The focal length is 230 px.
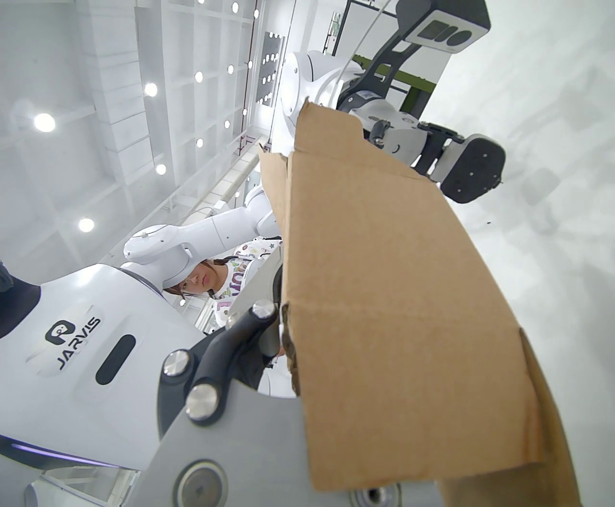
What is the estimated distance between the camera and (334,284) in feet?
0.214

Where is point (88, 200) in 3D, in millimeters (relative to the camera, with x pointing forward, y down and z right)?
(3856, -708, -3789)

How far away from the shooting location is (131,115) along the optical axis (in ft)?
13.376

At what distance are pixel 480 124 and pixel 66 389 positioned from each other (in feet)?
2.056

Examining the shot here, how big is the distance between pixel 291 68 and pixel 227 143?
722.6 centimetres

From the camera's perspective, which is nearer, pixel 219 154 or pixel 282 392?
pixel 282 392

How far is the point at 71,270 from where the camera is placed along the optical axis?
381.2cm

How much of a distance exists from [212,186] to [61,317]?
6.808 metres

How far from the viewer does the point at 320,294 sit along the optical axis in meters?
0.063

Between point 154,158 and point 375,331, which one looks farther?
point 154,158

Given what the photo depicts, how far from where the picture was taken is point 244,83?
6323 mm

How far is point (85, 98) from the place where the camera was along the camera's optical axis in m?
3.415

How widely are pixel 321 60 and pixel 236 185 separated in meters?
6.643

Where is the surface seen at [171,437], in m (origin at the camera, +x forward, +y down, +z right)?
(0.051, 0.047, -0.031)

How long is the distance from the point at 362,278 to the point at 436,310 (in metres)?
0.023

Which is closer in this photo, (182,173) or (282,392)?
(282,392)

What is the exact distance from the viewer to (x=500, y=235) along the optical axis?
0.726ft

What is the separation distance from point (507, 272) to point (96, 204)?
5496 mm

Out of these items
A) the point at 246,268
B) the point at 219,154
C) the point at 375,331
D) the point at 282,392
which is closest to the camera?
the point at 375,331

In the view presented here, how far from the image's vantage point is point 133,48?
367.6 cm

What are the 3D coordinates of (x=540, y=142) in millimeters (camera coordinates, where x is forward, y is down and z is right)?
(196, -93, 225)

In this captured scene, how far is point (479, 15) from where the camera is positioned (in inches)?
5.81

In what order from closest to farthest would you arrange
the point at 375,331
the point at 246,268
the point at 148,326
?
the point at 375,331 < the point at 148,326 < the point at 246,268
